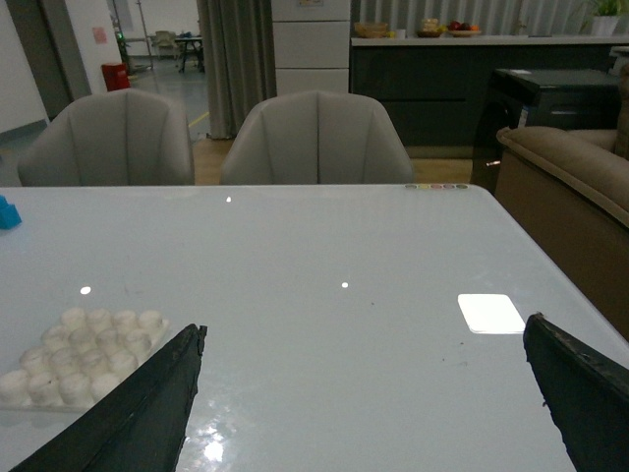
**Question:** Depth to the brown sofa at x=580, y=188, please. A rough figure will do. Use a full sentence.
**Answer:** In this image, the depth of the brown sofa at x=580, y=188 is roughly 1134 mm.

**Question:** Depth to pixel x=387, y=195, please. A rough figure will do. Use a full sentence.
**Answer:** In this image, the depth of pixel x=387, y=195 is roughly 857 mm.

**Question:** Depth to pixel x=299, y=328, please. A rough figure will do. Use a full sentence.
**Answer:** In this image, the depth of pixel x=299, y=328 is roughly 493 mm.

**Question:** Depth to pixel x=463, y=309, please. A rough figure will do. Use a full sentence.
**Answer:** In this image, the depth of pixel x=463, y=309 is roughly 522 mm.

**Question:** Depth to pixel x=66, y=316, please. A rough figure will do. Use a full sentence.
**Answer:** In this image, the depth of pixel x=66, y=316 is roughly 470 mm.

